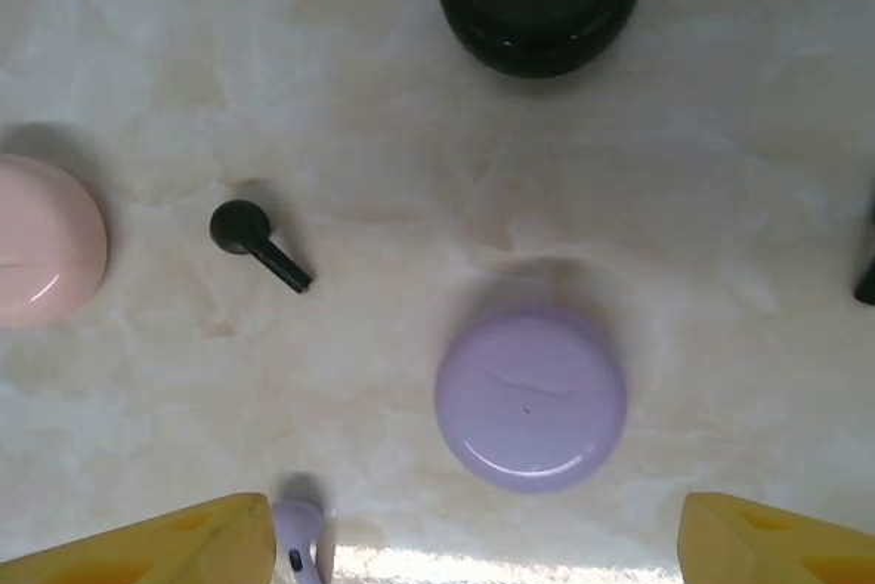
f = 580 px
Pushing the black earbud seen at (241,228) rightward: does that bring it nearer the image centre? yes
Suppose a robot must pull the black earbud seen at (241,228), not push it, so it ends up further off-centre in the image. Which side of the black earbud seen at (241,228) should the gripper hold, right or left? left
